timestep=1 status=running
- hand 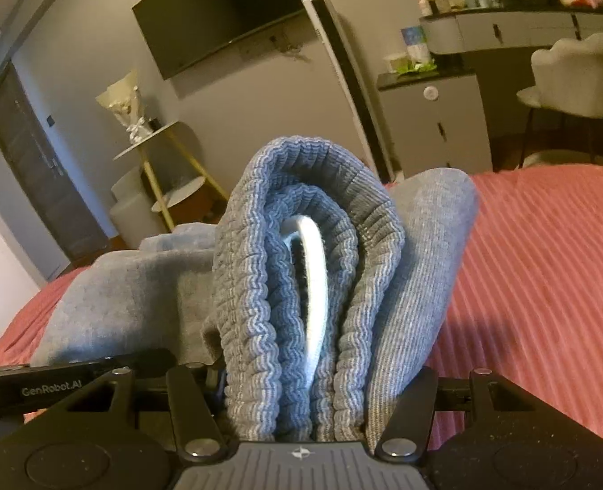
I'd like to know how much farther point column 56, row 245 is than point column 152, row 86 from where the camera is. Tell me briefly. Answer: Approximately 105 cm.
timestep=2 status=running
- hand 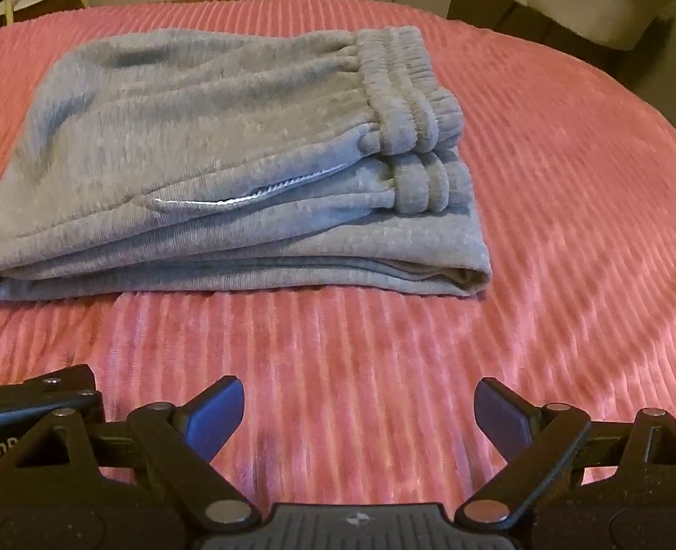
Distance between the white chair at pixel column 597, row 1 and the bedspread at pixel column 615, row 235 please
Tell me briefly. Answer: Looks like 109 cm.
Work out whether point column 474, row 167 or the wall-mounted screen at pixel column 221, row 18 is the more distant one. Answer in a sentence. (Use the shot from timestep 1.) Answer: The more distant is the wall-mounted screen at pixel column 221, row 18.
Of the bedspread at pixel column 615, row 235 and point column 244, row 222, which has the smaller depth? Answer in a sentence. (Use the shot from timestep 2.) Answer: The closer one is point column 244, row 222.
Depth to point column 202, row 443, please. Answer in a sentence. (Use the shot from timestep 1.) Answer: I'd estimate 6 cm.
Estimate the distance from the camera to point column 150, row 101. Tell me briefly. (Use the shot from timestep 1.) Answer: Estimated at 186 cm.
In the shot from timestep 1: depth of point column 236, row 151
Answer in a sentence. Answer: Point column 236, row 151 sits about 197 cm away.
